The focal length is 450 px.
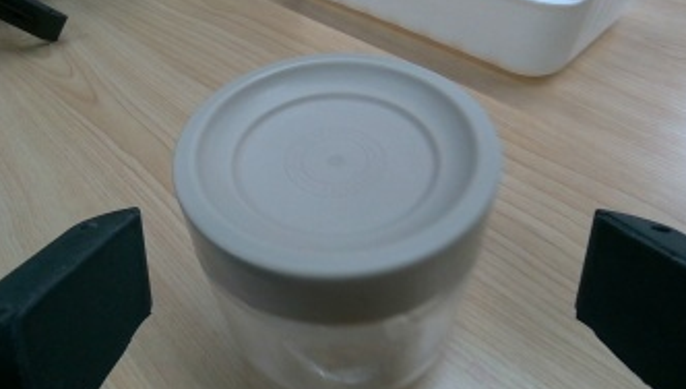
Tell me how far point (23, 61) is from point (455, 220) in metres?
0.34

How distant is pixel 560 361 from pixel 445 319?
0.137 ft

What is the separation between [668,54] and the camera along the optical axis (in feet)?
0.95

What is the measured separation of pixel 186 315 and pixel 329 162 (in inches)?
3.94

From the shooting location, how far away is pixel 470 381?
0.15 meters

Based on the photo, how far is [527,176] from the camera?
220mm

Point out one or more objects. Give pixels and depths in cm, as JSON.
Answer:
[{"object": "jar", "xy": [337, 226], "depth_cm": 10.0}]

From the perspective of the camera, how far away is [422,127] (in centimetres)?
11.9

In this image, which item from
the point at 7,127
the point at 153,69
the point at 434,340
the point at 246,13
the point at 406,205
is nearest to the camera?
the point at 406,205

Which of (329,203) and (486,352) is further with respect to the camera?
(486,352)

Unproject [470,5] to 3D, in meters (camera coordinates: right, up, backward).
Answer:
(0.071, 0.106, -0.256)

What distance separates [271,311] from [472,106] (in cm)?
7.1

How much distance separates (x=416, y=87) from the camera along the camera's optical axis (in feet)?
0.41

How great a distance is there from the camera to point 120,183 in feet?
0.73

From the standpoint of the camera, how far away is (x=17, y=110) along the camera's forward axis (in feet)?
0.88

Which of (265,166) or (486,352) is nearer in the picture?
(265,166)

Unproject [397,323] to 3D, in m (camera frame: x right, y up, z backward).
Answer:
(0.012, -0.029, -0.102)

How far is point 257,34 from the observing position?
1.052ft
